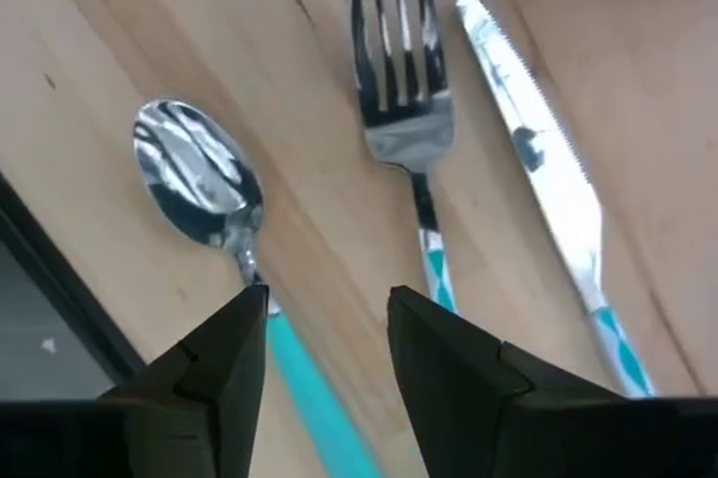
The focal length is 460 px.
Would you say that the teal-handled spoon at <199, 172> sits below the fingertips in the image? no
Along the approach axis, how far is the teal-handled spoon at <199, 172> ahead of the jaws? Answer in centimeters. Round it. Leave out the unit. 6
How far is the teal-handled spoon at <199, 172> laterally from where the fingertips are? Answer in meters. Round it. left by 0.04
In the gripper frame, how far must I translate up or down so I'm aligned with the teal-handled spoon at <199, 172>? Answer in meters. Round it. up by 0.02
